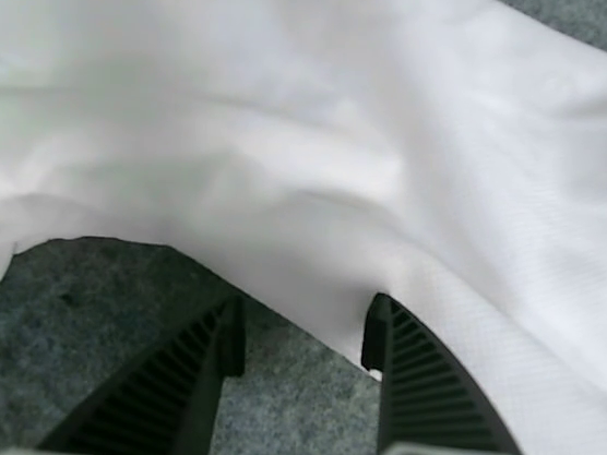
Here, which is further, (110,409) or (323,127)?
(323,127)

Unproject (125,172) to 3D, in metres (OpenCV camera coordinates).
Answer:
(-0.053, -0.016, 0.146)

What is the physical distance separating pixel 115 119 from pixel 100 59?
21 mm

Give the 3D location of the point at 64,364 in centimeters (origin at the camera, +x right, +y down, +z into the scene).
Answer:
(-6.8, 3.9, 14.1)

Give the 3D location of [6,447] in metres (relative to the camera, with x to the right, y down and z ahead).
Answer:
(-0.081, 0.060, 0.135)

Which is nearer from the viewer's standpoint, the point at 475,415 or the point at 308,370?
the point at 475,415

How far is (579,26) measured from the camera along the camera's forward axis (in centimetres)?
18.3

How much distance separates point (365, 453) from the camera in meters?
0.149

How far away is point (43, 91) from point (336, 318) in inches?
4.41

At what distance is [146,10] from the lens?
0.158 metres

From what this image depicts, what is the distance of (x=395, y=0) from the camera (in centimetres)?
16.9

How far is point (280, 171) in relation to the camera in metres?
0.150

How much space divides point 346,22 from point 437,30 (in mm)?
31

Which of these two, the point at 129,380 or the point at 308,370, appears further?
the point at 308,370

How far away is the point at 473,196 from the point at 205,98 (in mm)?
89

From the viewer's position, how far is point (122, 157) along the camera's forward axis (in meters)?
0.147

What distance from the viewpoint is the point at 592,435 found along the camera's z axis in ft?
0.482

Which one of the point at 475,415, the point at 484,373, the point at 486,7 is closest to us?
the point at 475,415

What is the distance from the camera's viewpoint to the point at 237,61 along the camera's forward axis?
0.157 m

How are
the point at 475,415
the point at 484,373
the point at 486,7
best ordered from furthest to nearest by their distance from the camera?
the point at 486,7 → the point at 484,373 → the point at 475,415

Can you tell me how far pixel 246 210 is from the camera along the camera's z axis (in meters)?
0.148

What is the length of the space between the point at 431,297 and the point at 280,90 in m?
0.079
